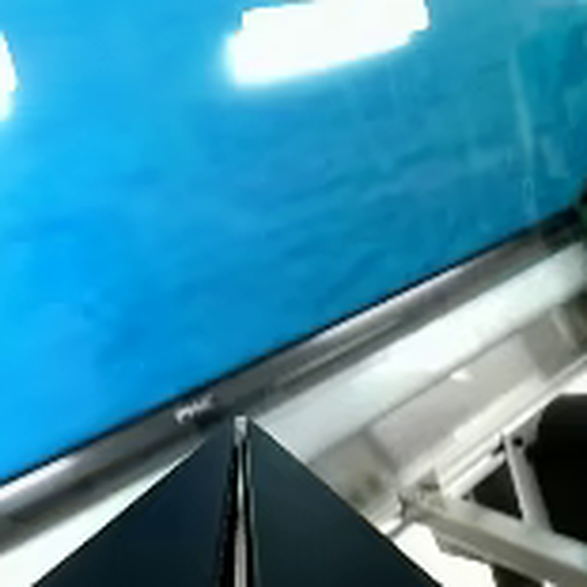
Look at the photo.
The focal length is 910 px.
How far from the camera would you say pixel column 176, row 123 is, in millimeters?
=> 509 millimeters
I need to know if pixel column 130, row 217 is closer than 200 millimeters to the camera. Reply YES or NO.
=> NO
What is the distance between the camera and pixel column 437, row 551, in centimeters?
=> 60.8 centimeters
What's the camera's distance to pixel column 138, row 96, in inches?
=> 19.4 inches
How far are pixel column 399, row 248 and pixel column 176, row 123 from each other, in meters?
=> 0.204 meters
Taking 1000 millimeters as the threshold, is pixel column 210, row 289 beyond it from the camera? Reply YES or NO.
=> NO
